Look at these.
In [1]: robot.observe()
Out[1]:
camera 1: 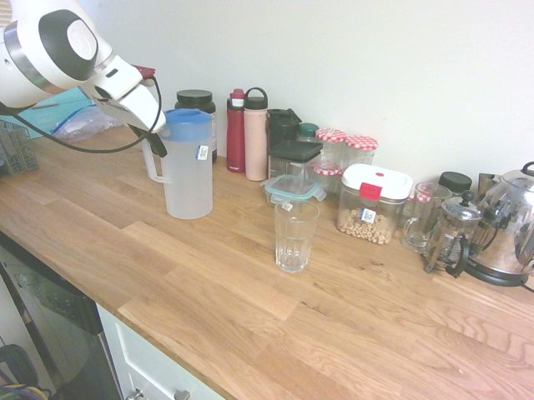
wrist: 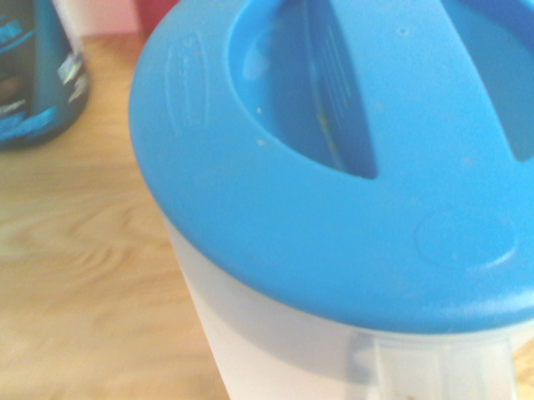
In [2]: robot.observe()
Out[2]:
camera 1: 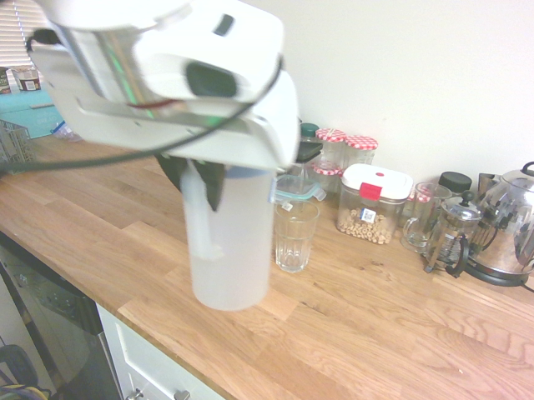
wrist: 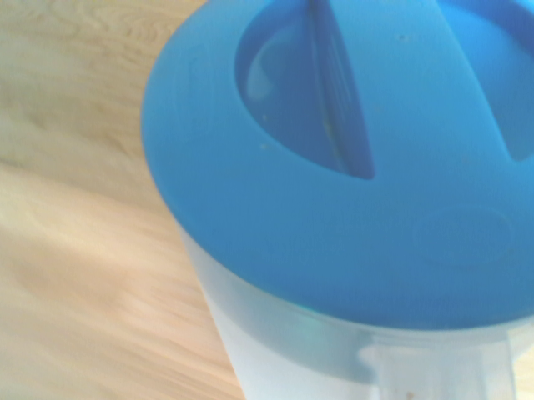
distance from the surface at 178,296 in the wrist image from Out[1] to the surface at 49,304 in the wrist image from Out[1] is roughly 3.2 inches
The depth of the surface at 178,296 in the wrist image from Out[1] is 13.4 inches.
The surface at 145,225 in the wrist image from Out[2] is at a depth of 18.4 inches.
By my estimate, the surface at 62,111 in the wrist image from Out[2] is 20.6 inches from the camera.
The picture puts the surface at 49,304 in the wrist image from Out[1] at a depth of 13.1 inches.
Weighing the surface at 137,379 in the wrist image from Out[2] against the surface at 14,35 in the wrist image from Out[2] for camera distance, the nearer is the surface at 137,379 in the wrist image from Out[2].
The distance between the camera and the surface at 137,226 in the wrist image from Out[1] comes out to 14.5 inches.
